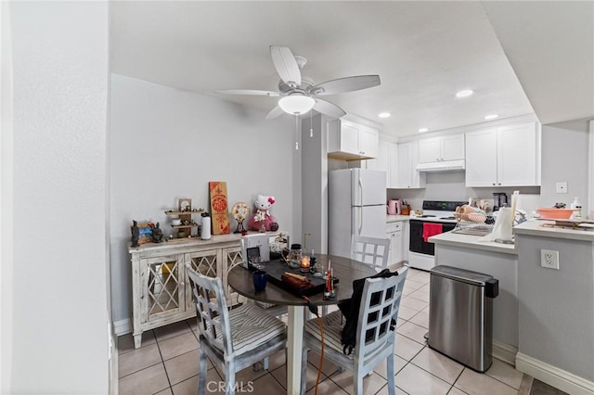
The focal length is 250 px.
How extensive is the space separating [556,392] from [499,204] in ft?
9.54

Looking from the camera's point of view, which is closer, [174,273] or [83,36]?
[83,36]

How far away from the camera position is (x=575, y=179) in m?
2.38

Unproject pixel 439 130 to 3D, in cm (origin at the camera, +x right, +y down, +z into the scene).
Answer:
(248, -117, 432)

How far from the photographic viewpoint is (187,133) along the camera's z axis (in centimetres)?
272

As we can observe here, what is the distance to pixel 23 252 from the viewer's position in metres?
0.48

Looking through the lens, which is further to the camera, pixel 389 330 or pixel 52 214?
pixel 389 330

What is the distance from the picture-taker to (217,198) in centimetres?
291

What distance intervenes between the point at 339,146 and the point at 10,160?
126 inches

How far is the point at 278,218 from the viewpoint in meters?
3.50

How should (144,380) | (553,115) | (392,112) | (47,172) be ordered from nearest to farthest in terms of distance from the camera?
(47,172) → (144,380) → (553,115) → (392,112)

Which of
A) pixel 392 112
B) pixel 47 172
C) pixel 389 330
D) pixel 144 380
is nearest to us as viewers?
pixel 47 172

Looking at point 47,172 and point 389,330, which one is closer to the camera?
point 47,172

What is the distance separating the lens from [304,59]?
6.46 ft

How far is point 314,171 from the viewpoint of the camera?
11.6 ft

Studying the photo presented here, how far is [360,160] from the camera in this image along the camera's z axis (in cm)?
409

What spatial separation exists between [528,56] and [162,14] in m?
2.08

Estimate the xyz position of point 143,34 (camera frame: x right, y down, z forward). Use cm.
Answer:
(-106, -112, 171)

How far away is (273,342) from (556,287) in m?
1.98

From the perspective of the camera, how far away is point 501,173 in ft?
12.3

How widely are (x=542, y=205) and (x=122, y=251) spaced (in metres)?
4.25

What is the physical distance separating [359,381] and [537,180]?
386 cm

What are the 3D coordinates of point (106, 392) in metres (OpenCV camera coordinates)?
(-0.44, 0.45, 0.57)
